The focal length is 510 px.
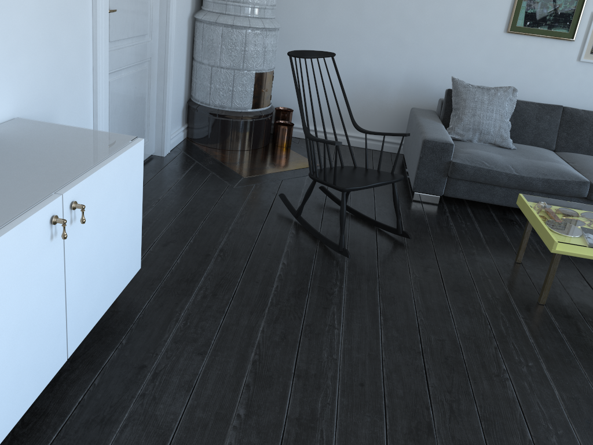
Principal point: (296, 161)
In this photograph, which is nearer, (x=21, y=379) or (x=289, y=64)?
(x=21, y=379)

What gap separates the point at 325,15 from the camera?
4508mm

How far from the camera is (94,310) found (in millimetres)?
1872

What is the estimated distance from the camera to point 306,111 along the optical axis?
316cm

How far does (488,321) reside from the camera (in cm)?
245

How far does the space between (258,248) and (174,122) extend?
1.74 m

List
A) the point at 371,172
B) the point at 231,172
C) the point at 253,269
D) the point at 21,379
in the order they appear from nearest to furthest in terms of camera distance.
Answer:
1. the point at 21,379
2. the point at 253,269
3. the point at 371,172
4. the point at 231,172

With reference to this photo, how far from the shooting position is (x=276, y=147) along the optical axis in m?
4.52

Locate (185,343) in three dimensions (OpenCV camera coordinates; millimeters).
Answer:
(-445, 727, 2036)

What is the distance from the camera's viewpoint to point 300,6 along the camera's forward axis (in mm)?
4510

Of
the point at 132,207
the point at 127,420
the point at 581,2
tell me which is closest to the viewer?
the point at 127,420

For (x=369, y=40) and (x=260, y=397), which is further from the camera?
(x=369, y=40)

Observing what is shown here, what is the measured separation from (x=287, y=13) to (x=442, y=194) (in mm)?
2107

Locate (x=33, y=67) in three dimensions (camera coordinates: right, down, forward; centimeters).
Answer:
(-113, -40, 219)

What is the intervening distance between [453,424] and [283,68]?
346cm

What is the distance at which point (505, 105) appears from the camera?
13.1 feet

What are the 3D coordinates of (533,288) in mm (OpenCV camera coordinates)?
(1290, 693, 2781)

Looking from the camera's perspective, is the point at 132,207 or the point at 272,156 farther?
the point at 272,156

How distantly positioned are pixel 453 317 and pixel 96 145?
8.76 m

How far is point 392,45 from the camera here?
4518 mm

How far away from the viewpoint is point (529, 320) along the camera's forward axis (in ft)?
8.17

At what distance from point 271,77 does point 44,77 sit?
7.51 feet

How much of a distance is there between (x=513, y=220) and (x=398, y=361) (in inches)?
76.6
